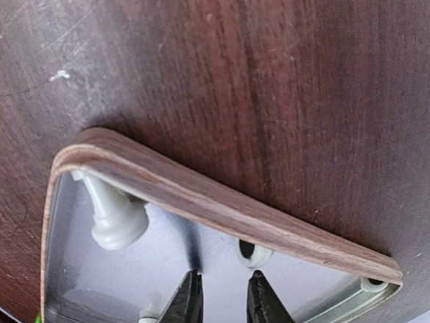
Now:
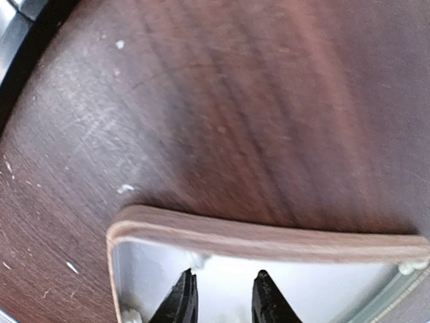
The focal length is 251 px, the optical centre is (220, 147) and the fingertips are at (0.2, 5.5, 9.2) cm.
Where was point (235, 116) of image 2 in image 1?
[233, 4]
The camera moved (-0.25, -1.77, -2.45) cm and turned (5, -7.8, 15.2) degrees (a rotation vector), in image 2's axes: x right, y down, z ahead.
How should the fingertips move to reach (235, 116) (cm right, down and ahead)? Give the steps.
Same point in image 1: (233, 4)
Lens distortion: too large to triangulate
Depth by eye: about 7.5 cm
Right of the camera = (x - centre x) * depth / focal length = (235 - 220) * 7.5 / 251 = 0.4 cm
Down from the camera = (y - centre y) * depth / focal length = (116 - 147) * 7.5 / 251 = -0.9 cm
From the fingertips = (right, down, depth) - fingertips = (0.4, -0.9, 7.5) - (0.2, 5.5, 9.2) = (0.2, -6.4, -1.7) cm
Between the fingers? no
